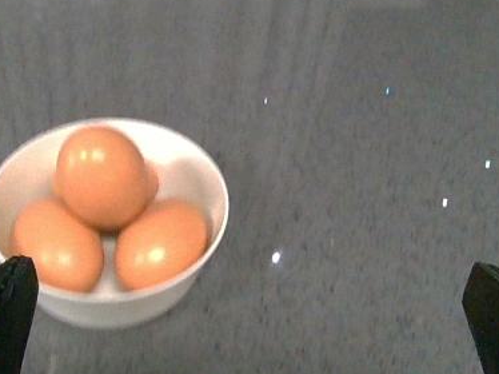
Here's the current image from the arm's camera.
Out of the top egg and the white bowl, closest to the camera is the top egg.
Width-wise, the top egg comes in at 4.9 cm.
